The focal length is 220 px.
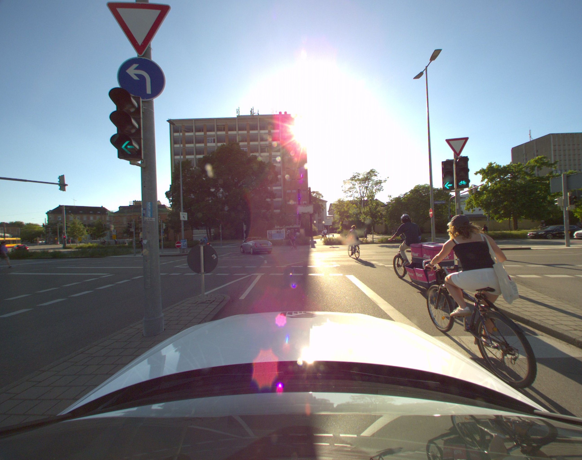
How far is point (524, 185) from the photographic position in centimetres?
3183

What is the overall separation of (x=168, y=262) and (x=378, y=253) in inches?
508

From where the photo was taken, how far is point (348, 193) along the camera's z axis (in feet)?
201

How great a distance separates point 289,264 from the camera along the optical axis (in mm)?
10224

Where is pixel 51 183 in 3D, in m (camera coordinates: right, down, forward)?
(-16.98, -3.12, 15.20)

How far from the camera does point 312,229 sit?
169 feet

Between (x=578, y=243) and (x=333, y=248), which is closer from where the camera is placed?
(x=578, y=243)

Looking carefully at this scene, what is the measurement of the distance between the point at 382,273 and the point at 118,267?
1316 centimetres

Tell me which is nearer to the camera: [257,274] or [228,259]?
[257,274]

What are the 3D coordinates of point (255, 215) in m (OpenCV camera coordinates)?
(-7.65, -2.61, 41.86)

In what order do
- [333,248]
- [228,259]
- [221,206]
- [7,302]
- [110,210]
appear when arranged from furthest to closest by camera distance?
1. [110,210]
2. [221,206]
3. [333,248]
4. [228,259]
5. [7,302]

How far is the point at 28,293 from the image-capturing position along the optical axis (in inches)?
254

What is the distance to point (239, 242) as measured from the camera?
39.8 m

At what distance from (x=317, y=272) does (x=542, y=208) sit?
40643 millimetres

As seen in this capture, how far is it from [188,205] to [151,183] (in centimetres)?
3993

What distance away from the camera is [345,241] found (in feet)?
93.6

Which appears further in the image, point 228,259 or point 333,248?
point 333,248

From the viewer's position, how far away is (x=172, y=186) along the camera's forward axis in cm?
3938

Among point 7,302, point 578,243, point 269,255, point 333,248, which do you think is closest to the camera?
point 578,243

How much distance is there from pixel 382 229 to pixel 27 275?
48635mm

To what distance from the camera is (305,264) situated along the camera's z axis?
956cm

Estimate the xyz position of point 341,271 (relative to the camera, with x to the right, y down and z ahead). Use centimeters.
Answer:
(160, 148, 754)

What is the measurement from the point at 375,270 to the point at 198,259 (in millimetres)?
5871
